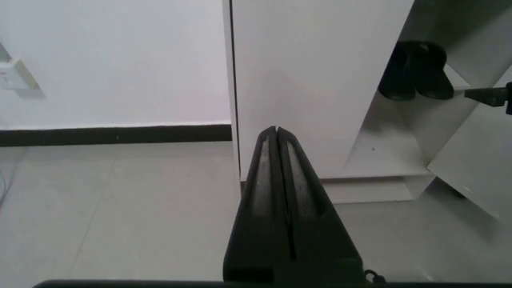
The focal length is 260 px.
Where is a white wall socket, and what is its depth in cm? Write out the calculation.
Position in the image: (17, 79)
Edges: (18, 59), (18, 89)
Span in the image = 89 − 59 = 30 px
Actual span ≈ 5.7 cm
Depth = focal length × actual span ÷ span in the image = 260 × 5.7 ÷ 30 = 49.4 cm
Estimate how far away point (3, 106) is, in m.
0.542
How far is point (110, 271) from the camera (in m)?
0.451
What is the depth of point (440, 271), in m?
0.473
